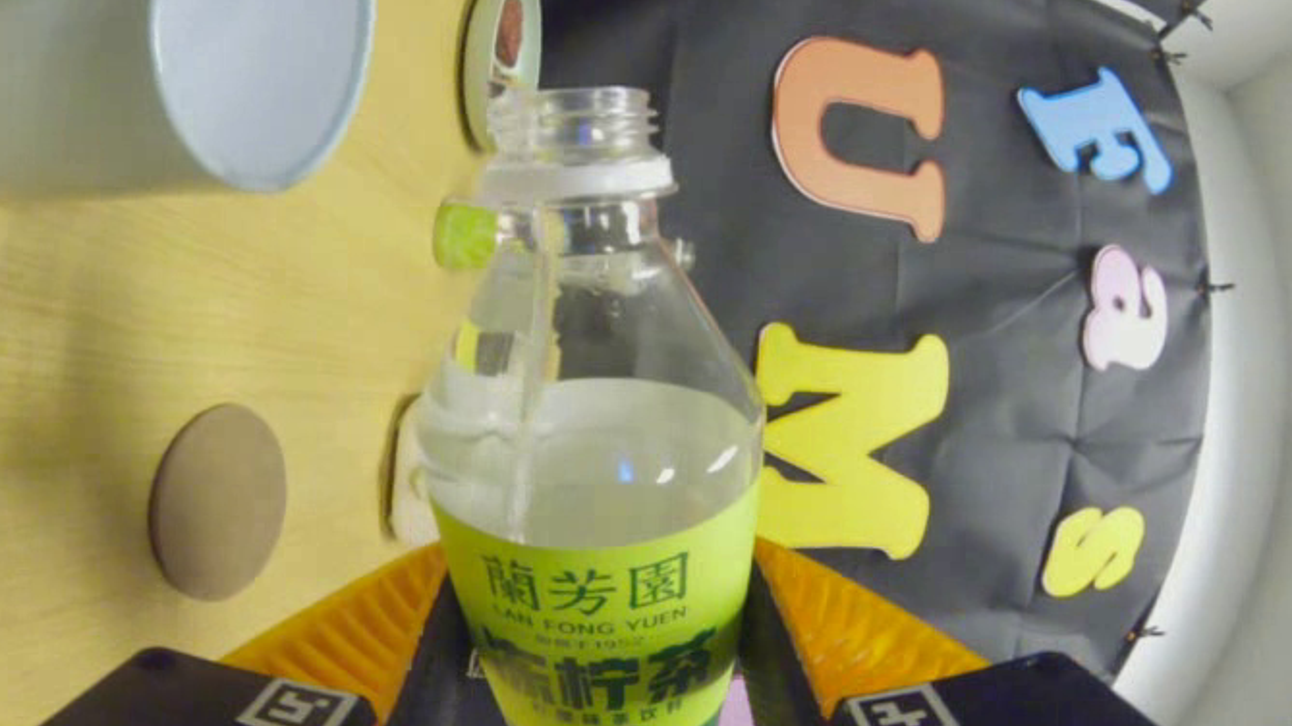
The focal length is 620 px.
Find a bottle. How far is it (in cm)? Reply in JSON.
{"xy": [589, 421], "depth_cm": 9.5}
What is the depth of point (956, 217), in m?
0.783
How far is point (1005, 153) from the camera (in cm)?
79.7
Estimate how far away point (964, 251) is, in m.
0.780
